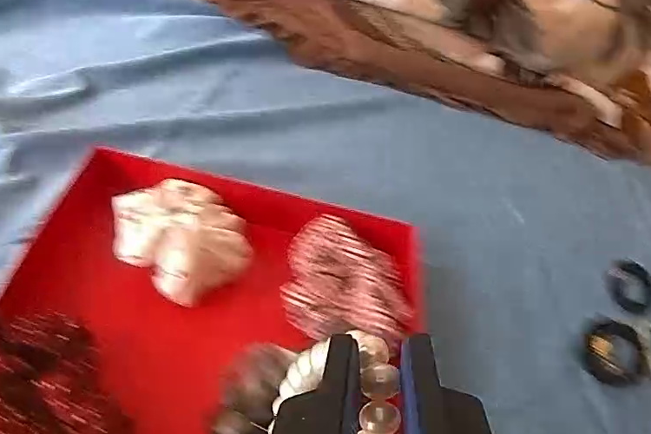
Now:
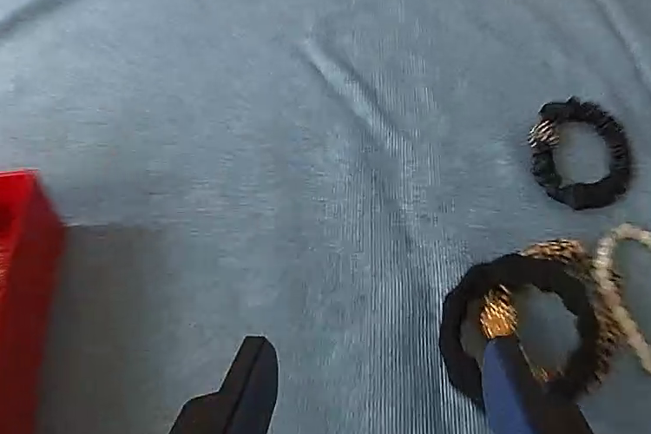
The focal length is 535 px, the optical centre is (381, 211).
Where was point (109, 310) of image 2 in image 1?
[431, 304]
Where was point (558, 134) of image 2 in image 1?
[623, 275]
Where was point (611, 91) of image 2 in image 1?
[647, 259]
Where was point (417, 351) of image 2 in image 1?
[568, 350]
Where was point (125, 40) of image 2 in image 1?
[399, 160]
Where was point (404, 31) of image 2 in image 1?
[550, 206]
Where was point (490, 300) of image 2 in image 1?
[599, 335]
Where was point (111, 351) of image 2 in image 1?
[435, 323]
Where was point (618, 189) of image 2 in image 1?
[646, 307]
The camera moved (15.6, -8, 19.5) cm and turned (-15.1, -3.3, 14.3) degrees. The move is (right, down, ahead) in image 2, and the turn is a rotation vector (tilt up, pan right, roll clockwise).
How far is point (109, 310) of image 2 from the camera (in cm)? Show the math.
In image 1: (431, 304)
Lens distortion: too large to triangulate
Depth by eye: about 17.2 cm
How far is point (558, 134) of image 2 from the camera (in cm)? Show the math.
In image 1: (623, 275)
Lens distortion: too large to triangulate
Depth by eye: about 23.2 cm
